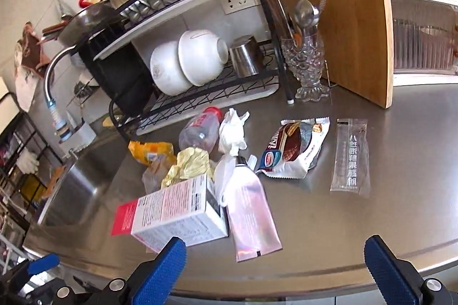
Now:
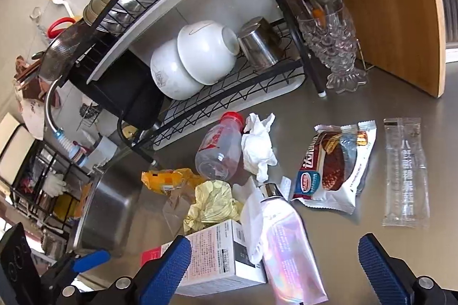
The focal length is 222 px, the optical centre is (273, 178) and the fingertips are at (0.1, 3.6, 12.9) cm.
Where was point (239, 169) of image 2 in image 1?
[215, 150]
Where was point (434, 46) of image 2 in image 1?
[384, 66]
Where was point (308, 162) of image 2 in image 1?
[273, 143]
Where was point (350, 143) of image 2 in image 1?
[307, 130]
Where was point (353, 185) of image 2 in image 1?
[307, 159]
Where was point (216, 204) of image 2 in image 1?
[195, 163]
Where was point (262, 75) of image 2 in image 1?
[246, 78]
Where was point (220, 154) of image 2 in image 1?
[202, 133]
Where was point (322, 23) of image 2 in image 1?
[298, 43]
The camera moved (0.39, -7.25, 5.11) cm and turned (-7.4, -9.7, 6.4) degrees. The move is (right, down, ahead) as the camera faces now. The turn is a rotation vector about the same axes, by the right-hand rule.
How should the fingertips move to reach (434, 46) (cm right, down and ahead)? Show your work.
In image 1: (384, 66)
Lens distortion: too large to triangulate
Depth ≈ 16.8 cm
Right of the camera ≈ 18.5 cm
Down from the camera ≈ -15.2 cm
From the fingertips = (right, down, depth) - fingertips = (18.5, -15.2, 16.8) - (0.1, 3.6, 12.9) = (18.4, -18.8, 3.9) cm
Between the fingers? no
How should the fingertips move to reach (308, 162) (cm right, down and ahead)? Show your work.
In image 1: (273, 143)
Lens distortion: small
Corrected for the turn = (273, 143) rotated by (7.4, 9.7, -6.4) degrees = (306, 110)
Shift in y = 110 - 162 = -52 px
Pixels from centre = 110 - 178 = -68 px
Depth = (focal length * move down - pixels from centre * move ahead) / shift = (222 * (-7.25) - (-68) * 5.11) / (-52) = (-1609.5 - (-347.48)) / (-52) = -1262.02 / (-52) = 24.3 cm
Right of the camera = (x - centre x) * depth / focal length = (308 - 273) * 24.3 / 222 = 3.8 cm
Down from the camera = (y - centre y) * depth / focal length = (162 - 178) * 24.3 / 222 = -1.8 cm
From the fingertips = (right, down, depth) - fingertips = (3.8, -1.8, 24.3) - (0.1, 3.6, 12.9) = (3.7, -5.4, 11.4) cm
Between the fingers? no
